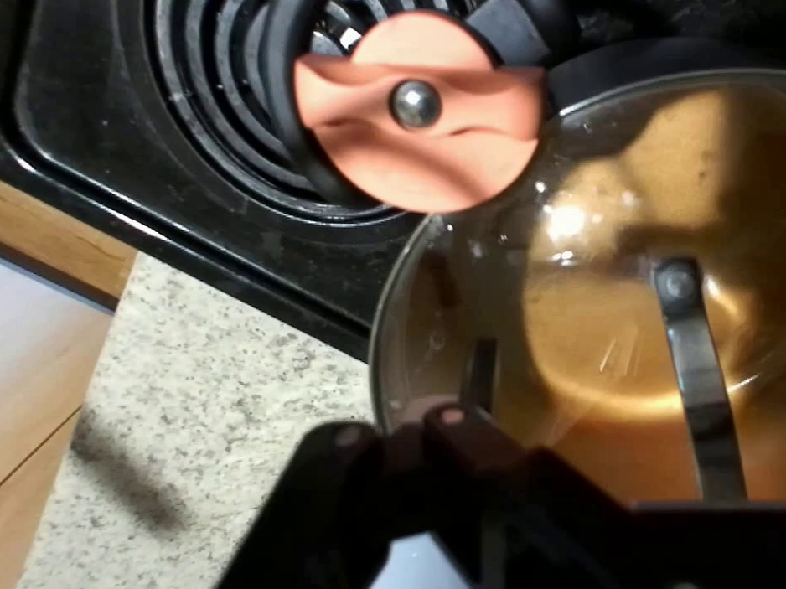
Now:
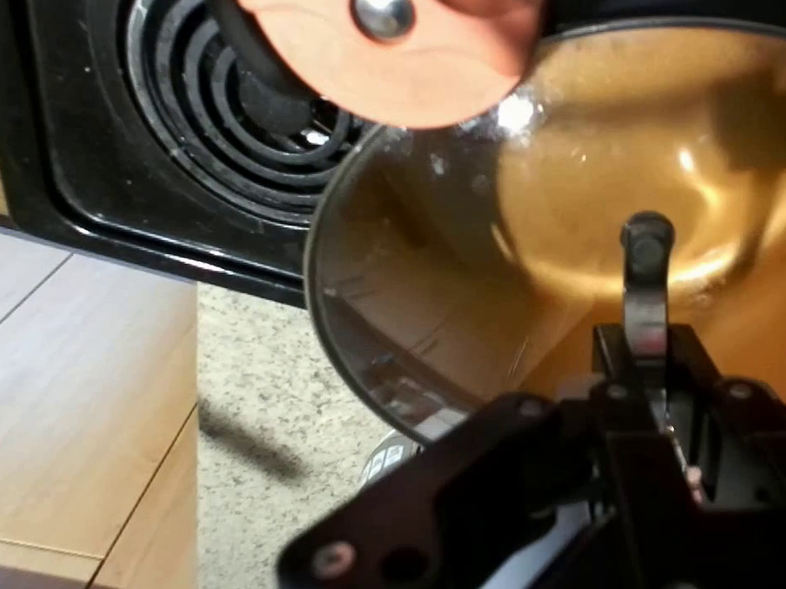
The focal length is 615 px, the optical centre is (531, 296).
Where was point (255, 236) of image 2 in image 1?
[234, 216]
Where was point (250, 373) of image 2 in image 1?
[160, 387]
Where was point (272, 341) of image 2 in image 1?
[200, 352]
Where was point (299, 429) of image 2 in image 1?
[196, 467]
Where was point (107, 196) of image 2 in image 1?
[72, 132]
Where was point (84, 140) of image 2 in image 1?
[68, 62]
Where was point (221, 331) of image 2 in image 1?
[143, 329]
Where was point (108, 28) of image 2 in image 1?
out of view
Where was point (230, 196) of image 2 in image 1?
[223, 161]
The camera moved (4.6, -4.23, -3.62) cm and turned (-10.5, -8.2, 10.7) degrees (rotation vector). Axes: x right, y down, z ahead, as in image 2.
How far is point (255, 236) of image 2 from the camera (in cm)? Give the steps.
Same point in image 1: (234, 216)
Lens distortion: small
With the camera's turn undone = (234, 216) rotated by (10.5, 8.2, -10.7) degrees = (309, 154)
Shift in y = 154 - 236 = -82 px
Pixels from centre = 154 - 296 = -142 px
Depth = (focal length · move down - pixels from centre · move ahead) / shift = (615 · (-4.23) - (-142) · (-3.62)) / (-82) = (-2601.45 - 514.04) / (-82) = -3115.49 / (-82) = 38.0 cm
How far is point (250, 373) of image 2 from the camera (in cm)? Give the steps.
Same point in image 1: (160, 387)
Lens distortion: small
With the camera's turn undone = (160, 387) rotated by (10.5, 8.2, -10.7) degrees = (287, 325)
Shift in y = 325 - 373 = -48 px
Pixels from centre = 325 - 296 = 29 px
Depth = (focal length · move down - pixels from centre · move ahead) / shift = (615 · (-4.23) - 29 · (-3.62)) / (-48) = (-2601.45 - (-104.98)) / (-48) = -2496.47 / (-48) = 52.0 cm
